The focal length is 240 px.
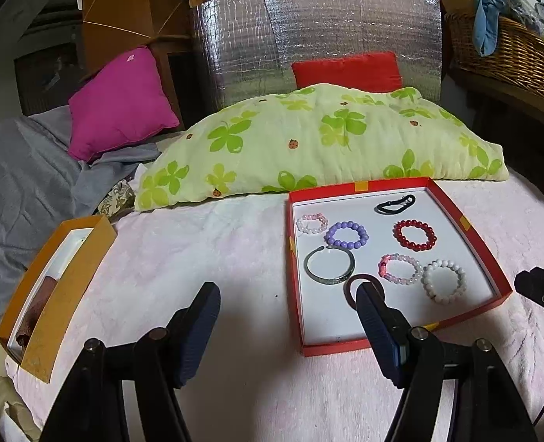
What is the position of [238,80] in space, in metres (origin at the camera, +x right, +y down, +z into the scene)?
(-0.144, -0.583, 0.868)

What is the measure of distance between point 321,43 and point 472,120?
0.76m

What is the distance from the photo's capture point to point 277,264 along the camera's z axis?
31.7 cm

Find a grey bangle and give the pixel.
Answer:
(329, 264)

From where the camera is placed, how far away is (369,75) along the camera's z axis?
2.348ft

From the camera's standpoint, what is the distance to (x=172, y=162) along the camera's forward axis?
1.618ft

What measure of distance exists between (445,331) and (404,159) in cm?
31.9

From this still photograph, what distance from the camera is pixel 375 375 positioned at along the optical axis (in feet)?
0.59

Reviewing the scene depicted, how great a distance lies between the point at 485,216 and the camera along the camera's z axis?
0.31 metres

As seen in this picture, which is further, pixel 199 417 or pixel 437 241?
pixel 437 241

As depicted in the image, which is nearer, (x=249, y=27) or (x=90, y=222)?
(x=90, y=222)

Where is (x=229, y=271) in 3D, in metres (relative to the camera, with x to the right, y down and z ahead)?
(-0.059, 0.069, 0.319)

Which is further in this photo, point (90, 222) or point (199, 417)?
point (90, 222)

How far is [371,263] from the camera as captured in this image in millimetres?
281

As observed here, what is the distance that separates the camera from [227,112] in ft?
1.74

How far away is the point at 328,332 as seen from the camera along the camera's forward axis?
0.738 feet

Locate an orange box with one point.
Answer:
[57,291]

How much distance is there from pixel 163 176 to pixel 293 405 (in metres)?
0.48

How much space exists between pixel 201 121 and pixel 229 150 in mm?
192
